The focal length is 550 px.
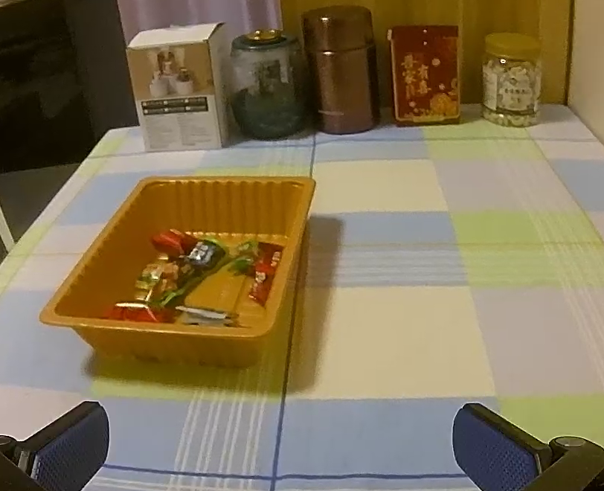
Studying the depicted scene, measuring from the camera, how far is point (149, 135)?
2.835ft

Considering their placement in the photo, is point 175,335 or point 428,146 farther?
point 428,146

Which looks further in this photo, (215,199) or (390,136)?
(390,136)

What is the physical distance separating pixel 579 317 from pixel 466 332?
0.115 meters

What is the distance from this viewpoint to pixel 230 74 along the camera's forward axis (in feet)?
2.755

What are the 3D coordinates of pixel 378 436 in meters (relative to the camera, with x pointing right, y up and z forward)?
(0.058, -0.141, 0.395)

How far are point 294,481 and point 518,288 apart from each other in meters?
0.296

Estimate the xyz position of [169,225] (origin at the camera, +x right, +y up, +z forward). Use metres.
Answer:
(-0.160, 0.025, 0.661)

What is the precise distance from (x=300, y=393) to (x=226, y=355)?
0.070m

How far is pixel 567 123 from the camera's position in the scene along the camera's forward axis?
847 millimetres

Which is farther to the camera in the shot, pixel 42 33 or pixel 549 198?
pixel 42 33

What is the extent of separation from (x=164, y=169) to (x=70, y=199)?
0.493 feet

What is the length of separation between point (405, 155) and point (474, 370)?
0.423 m

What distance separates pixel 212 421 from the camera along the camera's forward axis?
0.421 m

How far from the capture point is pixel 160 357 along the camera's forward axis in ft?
1.559

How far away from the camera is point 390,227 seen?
0.635m

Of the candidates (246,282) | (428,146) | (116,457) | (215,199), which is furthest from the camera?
(428,146)

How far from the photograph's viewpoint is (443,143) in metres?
0.816

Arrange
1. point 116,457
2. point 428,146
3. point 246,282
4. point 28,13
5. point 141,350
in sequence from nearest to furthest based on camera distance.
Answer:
point 116,457
point 141,350
point 246,282
point 428,146
point 28,13

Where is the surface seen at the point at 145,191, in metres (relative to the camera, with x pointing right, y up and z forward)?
(-0.184, 0.065, 0.638)

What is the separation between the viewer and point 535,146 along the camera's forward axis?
2.588 feet

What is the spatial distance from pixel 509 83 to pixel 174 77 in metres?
0.519

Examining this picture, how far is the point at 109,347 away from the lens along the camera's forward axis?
0.473 metres
